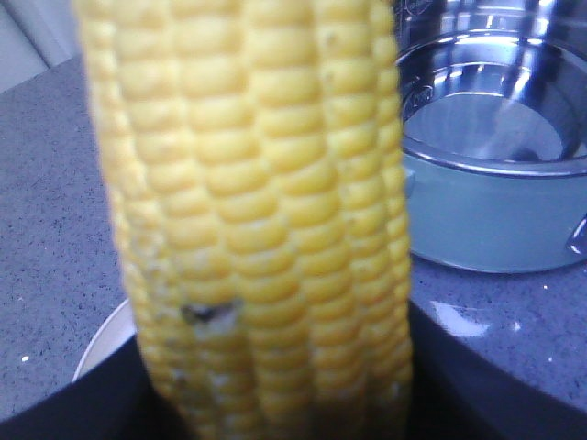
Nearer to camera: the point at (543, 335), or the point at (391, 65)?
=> That's the point at (391, 65).
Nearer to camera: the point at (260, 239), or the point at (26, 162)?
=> That's the point at (260, 239).
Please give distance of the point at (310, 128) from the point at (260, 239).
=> approx 0.7 inches
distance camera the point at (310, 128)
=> Approximately 2.5 inches.
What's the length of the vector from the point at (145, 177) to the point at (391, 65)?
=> About 1.6 inches.
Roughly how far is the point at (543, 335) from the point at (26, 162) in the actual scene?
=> 19.6 inches
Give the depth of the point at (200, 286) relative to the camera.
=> Estimated at 2.7 inches.
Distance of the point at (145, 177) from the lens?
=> 2.6 inches, roughly.
